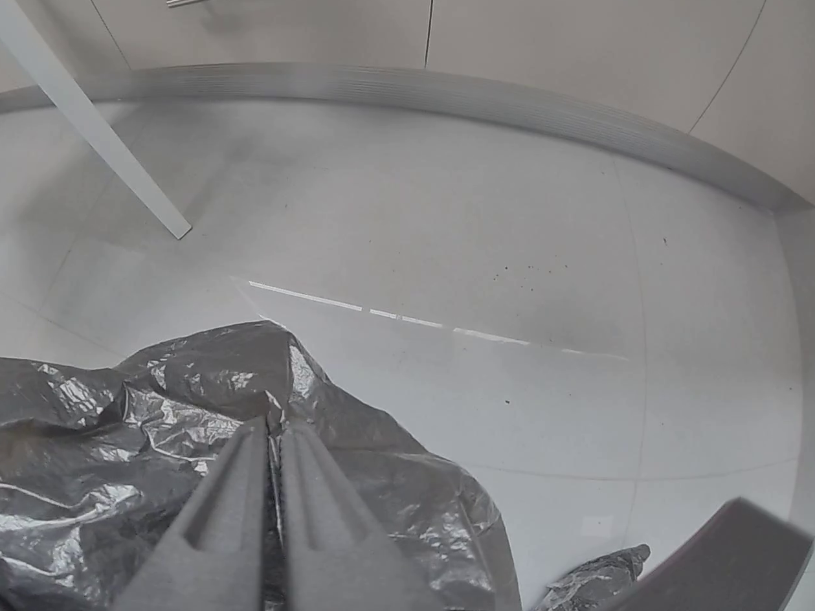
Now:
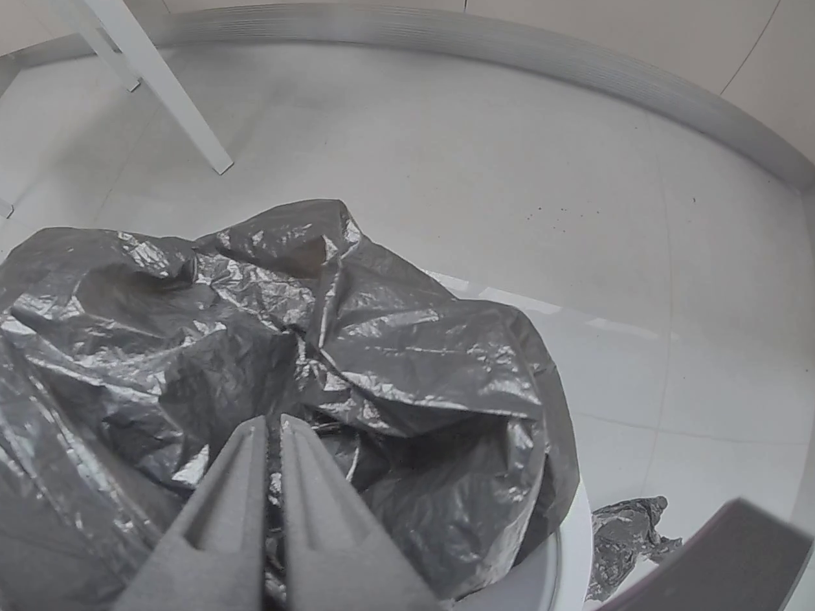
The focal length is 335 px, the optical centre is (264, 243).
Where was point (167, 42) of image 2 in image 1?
[131, 96]
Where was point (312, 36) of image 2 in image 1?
[274, 92]
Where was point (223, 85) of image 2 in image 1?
[184, 143]
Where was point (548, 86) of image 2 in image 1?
[512, 136]
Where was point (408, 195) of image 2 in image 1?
[371, 260]
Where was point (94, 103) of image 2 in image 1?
[57, 157]
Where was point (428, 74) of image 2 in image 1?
[390, 130]
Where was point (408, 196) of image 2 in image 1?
[370, 261]
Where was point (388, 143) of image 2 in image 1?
[350, 205]
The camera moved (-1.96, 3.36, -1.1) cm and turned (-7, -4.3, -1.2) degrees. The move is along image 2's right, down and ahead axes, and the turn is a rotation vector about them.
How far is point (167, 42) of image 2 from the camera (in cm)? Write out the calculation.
Match in image 1: (131, 96)
Lens distortion: too large to triangulate
Depth ≈ 63.6 cm
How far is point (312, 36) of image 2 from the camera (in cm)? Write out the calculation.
Match in image 1: (274, 92)
Lens distortion: too large to triangulate
Depth ≈ 51.2 cm
